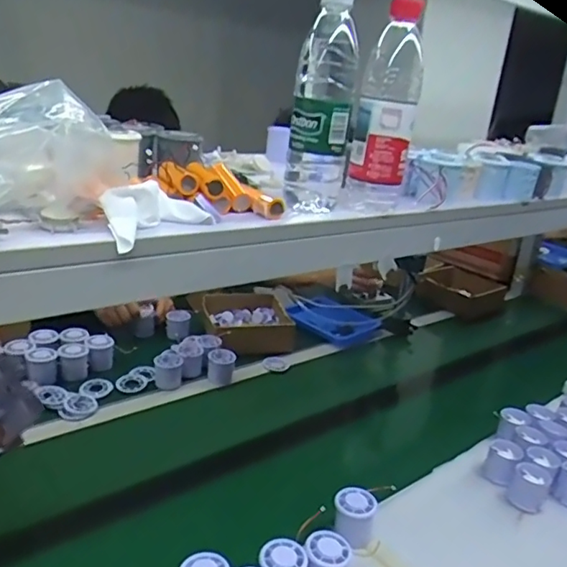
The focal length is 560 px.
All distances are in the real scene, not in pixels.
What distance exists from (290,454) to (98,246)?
102.6cm

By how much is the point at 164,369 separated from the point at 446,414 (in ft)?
2.866

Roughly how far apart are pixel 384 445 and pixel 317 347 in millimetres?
433

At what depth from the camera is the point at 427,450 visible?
5.083ft

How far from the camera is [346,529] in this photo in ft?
2.520

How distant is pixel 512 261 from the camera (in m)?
1.924

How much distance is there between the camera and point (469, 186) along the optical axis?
2.483ft

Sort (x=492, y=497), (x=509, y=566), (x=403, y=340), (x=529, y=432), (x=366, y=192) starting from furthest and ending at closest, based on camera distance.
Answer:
(x=403, y=340), (x=529, y=432), (x=492, y=497), (x=509, y=566), (x=366, y=192)

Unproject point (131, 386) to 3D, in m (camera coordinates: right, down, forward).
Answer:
(-0.294, 0.201, 1.080)

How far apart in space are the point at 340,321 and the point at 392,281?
174mm

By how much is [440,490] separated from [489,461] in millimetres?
113

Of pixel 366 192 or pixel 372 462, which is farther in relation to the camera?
pixel 372 462

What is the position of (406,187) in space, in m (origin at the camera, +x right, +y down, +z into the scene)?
(0.172, -0.135, 0.785)

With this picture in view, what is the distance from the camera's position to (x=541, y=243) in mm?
2144

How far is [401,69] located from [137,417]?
0.794m

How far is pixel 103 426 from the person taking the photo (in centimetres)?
101.8

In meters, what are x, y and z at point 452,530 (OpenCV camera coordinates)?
(0.251, 0.367, 0.835)

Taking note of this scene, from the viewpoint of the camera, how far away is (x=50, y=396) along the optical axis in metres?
1.016

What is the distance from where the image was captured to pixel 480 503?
2.879 feet

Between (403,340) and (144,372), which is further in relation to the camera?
(403,340)

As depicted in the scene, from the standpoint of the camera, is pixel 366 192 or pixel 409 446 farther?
pixel 409 446

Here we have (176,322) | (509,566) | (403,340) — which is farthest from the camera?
(403,340)

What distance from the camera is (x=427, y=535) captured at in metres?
0.823
